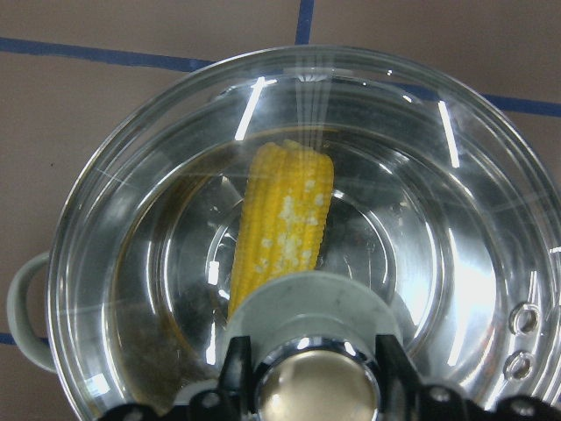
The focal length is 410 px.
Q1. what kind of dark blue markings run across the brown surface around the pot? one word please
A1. lines

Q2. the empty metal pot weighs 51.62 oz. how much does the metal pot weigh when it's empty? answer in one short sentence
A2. the empty metal pot weighs 51.62 oz.

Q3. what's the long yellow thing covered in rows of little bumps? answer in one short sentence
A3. it's a cob of corn.

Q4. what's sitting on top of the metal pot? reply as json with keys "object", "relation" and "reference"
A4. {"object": "clear lid", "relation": "on", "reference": "metal pot"}

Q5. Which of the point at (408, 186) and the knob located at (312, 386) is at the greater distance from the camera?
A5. The point at (408, 186)

